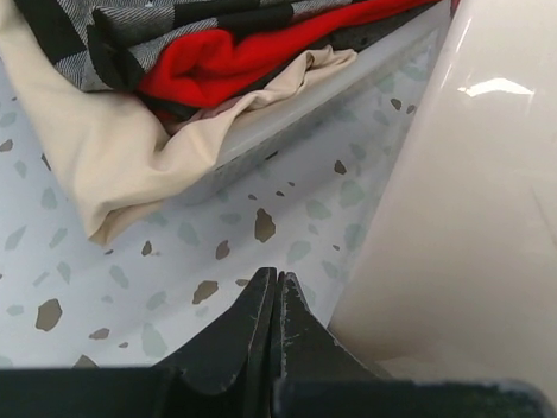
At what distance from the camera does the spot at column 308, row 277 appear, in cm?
Looks like 30.0 cm.

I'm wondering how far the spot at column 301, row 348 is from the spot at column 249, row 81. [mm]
My estimate is 152 mm.

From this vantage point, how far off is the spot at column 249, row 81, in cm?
It's about 21.1 cm away.

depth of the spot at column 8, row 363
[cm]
It's roughly 26.6 cm from the lens.

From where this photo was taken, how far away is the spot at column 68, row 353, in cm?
Somewhere near 27.0 cm.

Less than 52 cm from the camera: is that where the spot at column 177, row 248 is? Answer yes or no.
yes

